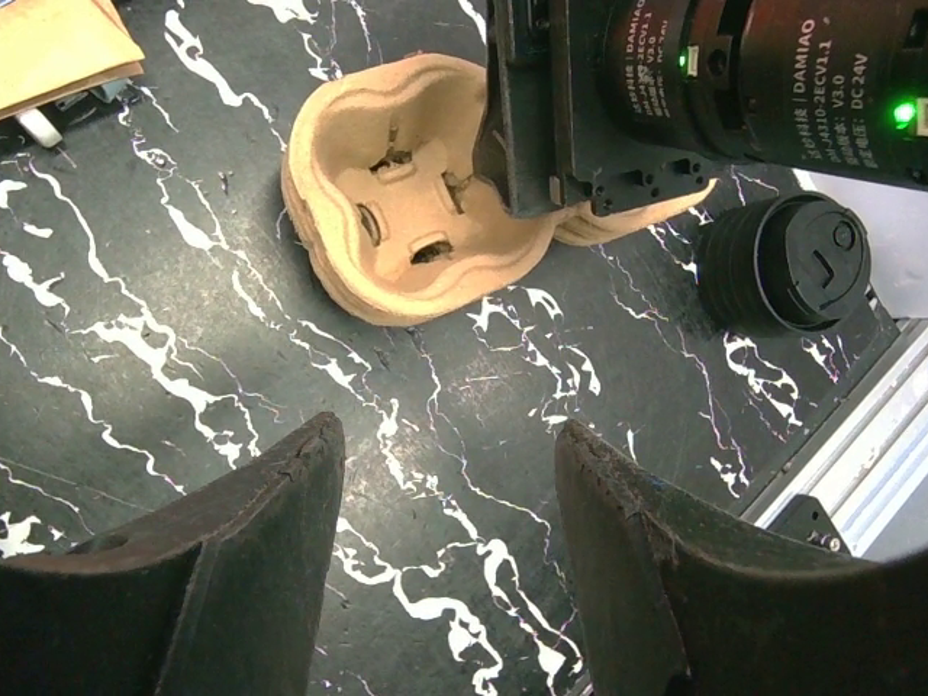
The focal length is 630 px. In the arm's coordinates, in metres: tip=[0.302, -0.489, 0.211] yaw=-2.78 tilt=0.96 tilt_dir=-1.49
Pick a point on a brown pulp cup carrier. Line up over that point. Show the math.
Brown pulp cup carrier: at (415, 239)
Spot straight below the gripper: (319, 398)
Offset right in the image ≈ 0.040 m
Offset up in the image ≈ 0.079 m
Image right, in the arm's axes = (cos(yaw), sin(yaw)) = (cos(-2.78), sin(-2.78)) = (-0.935, -0.354)
Image up, in the arm's axes = (-sin(yaw), cos(yaw)) = (0.354, -0.935)
Move = offset right × image right + offset up × image up = 0.040 × (-0.935, -0.354) + 0.079 × (0.354, -0.935) = (-0.009, -0.088) m
New position = tip + move = (0.302, -0.489) + (-0.009, -0.088) = (0.293, -0.577) m
Distance to move = √((-0.009)² + (-0.088)²) = 0.088 m
Lined up to begin with (within 0.02 m)? 0.088 ≥ 0.02, so no
